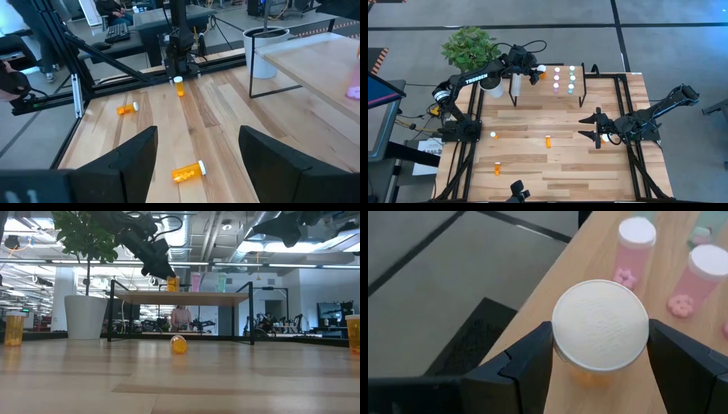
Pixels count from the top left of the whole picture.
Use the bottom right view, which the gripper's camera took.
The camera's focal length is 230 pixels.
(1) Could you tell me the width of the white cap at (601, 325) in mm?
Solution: 41mm
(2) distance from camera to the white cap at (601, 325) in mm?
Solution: 98mm
